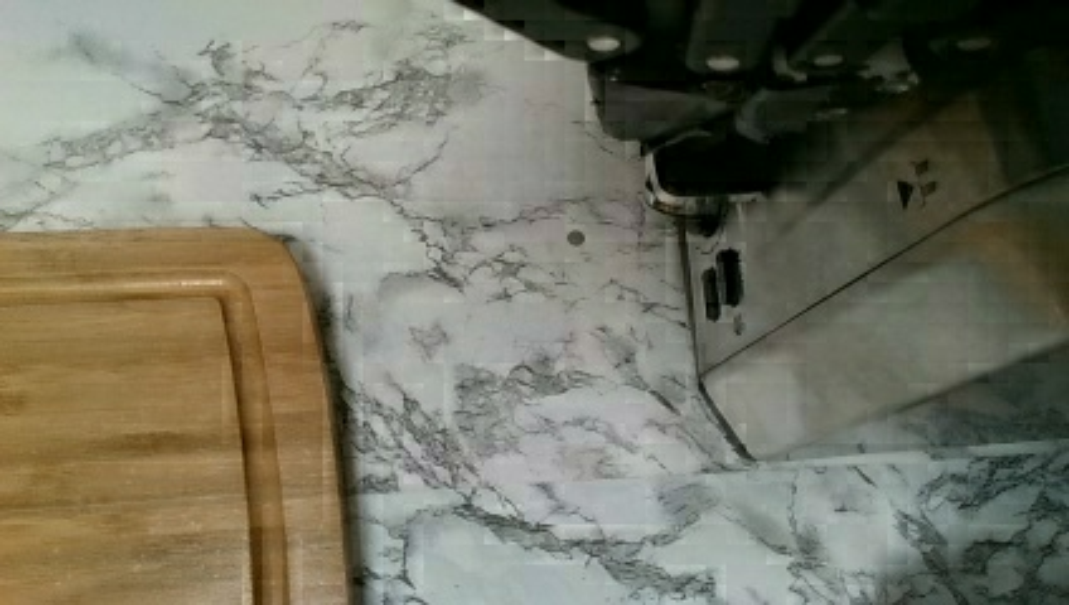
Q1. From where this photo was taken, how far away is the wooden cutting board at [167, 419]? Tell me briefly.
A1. Depth: 0.233 meters.

